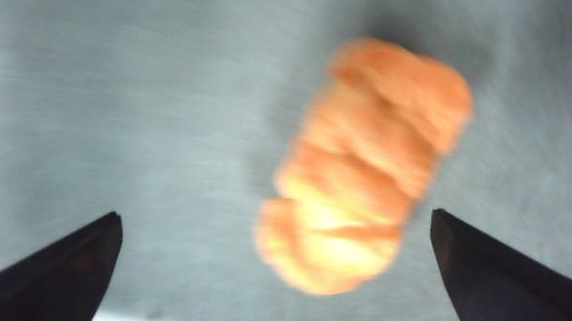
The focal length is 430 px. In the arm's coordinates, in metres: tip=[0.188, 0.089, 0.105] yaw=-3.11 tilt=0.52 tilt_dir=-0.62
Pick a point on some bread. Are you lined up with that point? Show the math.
Bread: pixel (359, 166)
Spot straight below the gripper: (329, 190)
Error right in the image ≈ 0.010 m
Error up in the image ≈ 0.010 m
Image right, in the arm's axes = (cos(yaw), sin(yaw)) = (cos(-3.11), sin(-3.11)) = (-1.000, -0.032)
Image up, in the arm's axes = (-sin(yaw), cos(yaw)) = (0.032, -1.000)
Move = error right × image right + error up × image up = 0.010 × (-1.000, -0.032) + 0.010 × (0.032, -1.000) = (-0.010, -0.010) m
Target = tip + move = (0.188, 0.089) + (-0.010, -0.010) = (0.178, 0.079) m
Length of the move = √((-0.010)² + (-0.010)²) = 0.014 m
Lined up (within 0.02 m)? 0.014 < 0.02, so yes
